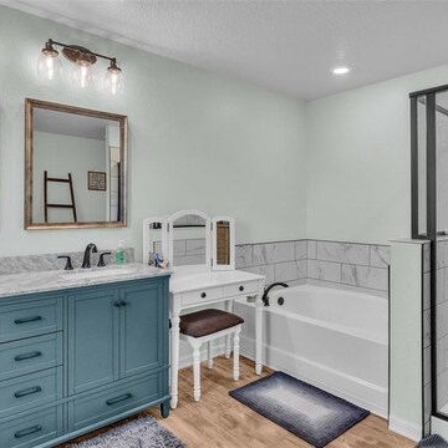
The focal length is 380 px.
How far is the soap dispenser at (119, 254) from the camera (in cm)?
270.1
